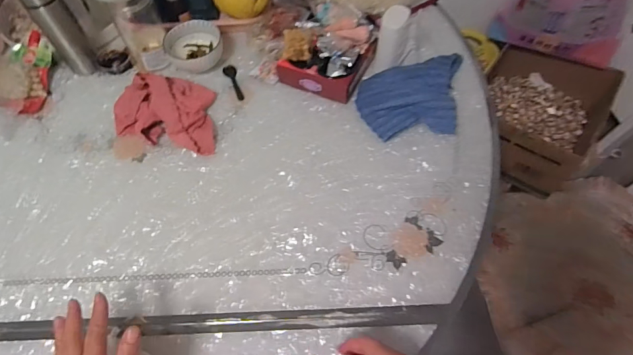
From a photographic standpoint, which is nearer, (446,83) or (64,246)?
(64,246)

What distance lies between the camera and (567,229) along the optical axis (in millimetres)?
999

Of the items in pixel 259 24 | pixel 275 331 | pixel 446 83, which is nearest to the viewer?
pixel 275 331

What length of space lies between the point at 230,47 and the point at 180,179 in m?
0.31

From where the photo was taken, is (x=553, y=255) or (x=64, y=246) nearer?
(x=64, y=246)

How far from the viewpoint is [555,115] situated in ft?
3.46

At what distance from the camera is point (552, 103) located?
1081 mm

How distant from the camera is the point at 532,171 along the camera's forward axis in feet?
3.18

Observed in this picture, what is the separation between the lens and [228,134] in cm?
73.2

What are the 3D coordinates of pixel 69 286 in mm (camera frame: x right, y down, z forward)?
(-367, 161, 593)

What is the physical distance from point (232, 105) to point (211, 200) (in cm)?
20.3

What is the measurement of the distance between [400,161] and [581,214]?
611mm

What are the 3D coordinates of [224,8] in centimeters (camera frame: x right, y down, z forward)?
(-18.4, -33.9, 80.5)

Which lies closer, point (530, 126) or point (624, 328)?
point (624, 328)

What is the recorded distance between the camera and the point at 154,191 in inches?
26.49

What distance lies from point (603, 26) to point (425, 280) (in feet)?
2.51

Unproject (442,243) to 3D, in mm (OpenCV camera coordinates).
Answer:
(192, 101, 622)

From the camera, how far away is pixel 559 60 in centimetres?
105.9

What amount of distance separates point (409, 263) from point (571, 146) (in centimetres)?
70.6

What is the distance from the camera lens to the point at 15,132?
738mm

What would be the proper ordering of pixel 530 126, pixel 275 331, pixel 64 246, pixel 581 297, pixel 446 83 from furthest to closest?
pixel 530 126 → pixel 581 297 → pixel 446 83 → pixel 64 246 → pixel 275 331

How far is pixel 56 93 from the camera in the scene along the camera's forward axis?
0.79m

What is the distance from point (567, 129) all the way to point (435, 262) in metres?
0.69
